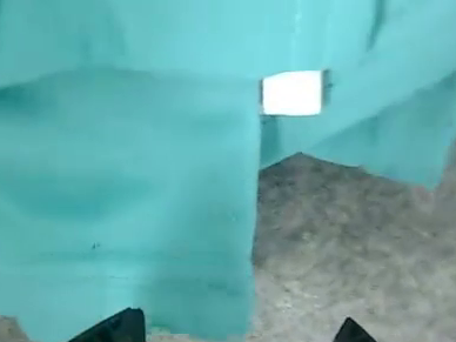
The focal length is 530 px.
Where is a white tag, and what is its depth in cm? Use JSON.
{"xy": [292, 93], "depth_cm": 12.3}
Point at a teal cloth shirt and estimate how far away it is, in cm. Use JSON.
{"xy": [80, 140], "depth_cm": 12.8}
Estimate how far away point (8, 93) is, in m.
0.123
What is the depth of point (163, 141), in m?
0.127
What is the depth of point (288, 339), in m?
0.170
